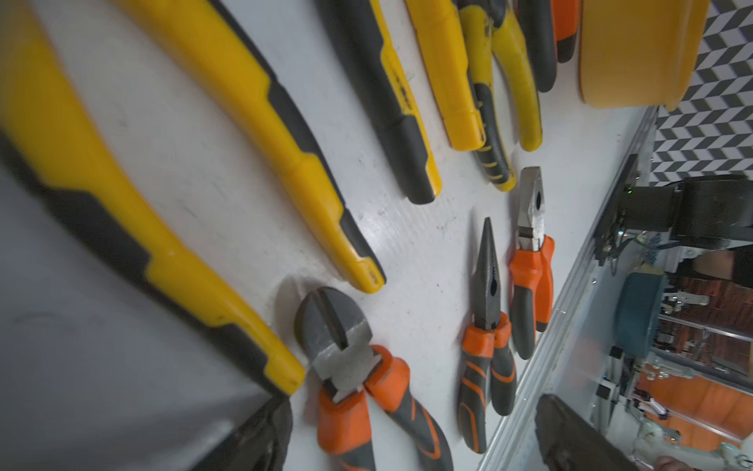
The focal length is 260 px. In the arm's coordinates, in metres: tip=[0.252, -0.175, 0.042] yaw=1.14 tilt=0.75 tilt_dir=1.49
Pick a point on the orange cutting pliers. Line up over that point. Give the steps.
Orange cutting pliers: pixel (346, 367)
Spot straight below the gripper: (372, 377)
Offset right in the image ≈ -0.010 m
Offset up in the image ≈ 0.008 m
Image right, in the arm's axes = (cos(yaw), sin(yaw)) = (cos(1.14), sin(1.14)) = (0.418, 0.909)
Image up, in the arm's axes = (-sin(yaw), cos(yaw)) = (-0.909, 0.418)
Move = offset right × image right + offset up × image up = -0.010 × (0.418, 0.909) + 0.008 × (-0.909, 0.418) = (-0.011, -0.006) m
New position = tip + move = (0.252, -0.175) + (-0.011, -0.006) = (0.241, -0.181) m
Distance to move = √((-0.011)² + (-0.006)²) = 0.013 m
Lined up before the move (within 0.02 m)? 0.013 < 0.02, so yes
